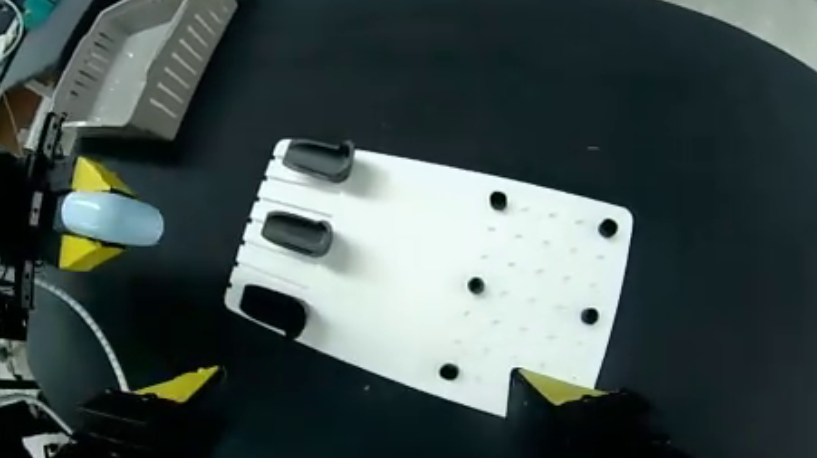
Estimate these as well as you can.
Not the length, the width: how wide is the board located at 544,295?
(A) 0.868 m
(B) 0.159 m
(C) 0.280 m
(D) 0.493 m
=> B
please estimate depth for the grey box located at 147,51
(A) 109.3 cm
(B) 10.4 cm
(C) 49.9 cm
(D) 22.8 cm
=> C
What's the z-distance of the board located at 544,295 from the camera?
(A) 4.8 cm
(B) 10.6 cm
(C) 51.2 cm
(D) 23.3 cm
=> D
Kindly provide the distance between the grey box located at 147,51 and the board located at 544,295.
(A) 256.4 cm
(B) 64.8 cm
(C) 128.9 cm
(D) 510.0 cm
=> B
